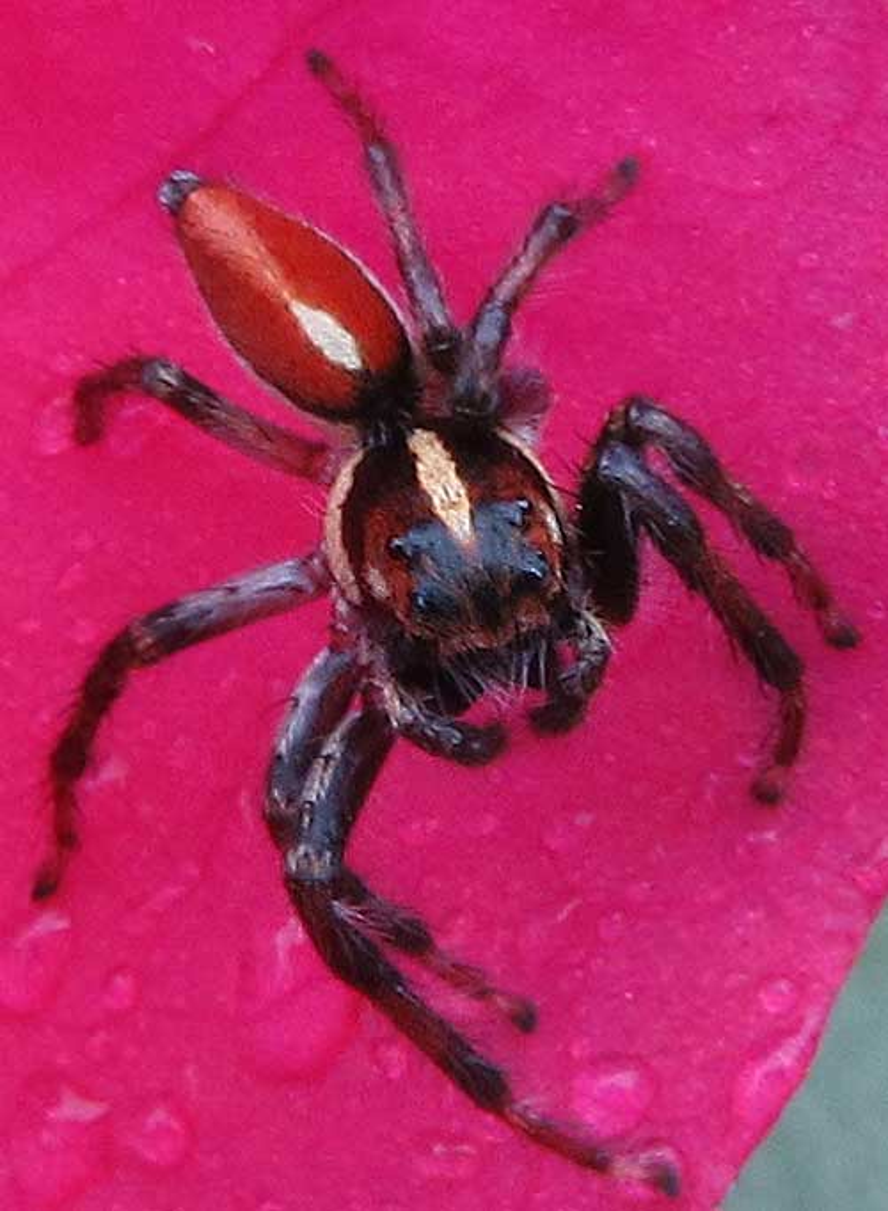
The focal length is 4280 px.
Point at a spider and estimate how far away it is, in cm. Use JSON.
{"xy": [425, 558], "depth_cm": 6.6}
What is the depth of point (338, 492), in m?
0.069
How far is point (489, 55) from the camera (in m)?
0.070
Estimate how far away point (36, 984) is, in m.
0.064
